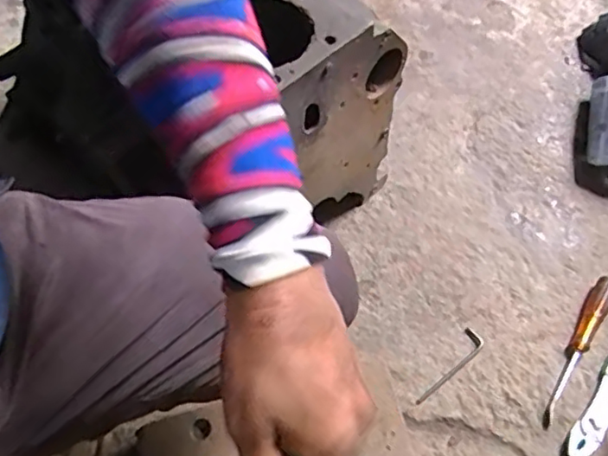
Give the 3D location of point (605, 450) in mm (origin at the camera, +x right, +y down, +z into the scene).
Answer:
(350, 258, 653)

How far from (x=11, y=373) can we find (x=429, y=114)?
0.672 metres

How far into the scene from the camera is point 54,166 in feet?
2.633

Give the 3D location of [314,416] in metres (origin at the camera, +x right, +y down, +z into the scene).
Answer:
(0.005, 0.089, 0.280)

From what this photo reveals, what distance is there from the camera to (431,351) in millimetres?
715

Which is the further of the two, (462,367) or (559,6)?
(559,6)

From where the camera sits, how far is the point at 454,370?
701 millimetres

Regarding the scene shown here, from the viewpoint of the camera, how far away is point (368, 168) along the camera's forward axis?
747mm

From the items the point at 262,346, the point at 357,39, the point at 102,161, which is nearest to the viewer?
the point at 262,346

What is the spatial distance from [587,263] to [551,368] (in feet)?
0.524

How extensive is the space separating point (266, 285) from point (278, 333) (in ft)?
0.076

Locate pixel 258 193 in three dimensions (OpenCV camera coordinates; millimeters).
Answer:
(-21, -16, 285)

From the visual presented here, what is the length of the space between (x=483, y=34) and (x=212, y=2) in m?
0.815

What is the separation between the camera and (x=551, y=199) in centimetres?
81.2

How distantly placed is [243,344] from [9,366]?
0.621 feet

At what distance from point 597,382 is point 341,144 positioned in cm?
42.0

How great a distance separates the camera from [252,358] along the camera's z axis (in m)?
0.284

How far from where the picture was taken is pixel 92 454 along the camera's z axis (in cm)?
64.4

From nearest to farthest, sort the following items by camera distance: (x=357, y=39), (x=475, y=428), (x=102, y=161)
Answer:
(x=357, y=39), (x=475, y=428), (x=102, y=161)

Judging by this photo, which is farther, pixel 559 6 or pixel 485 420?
pixel 559 6

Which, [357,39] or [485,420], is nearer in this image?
[357,39]

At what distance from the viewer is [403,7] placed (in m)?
1.044

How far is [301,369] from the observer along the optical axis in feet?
0.924
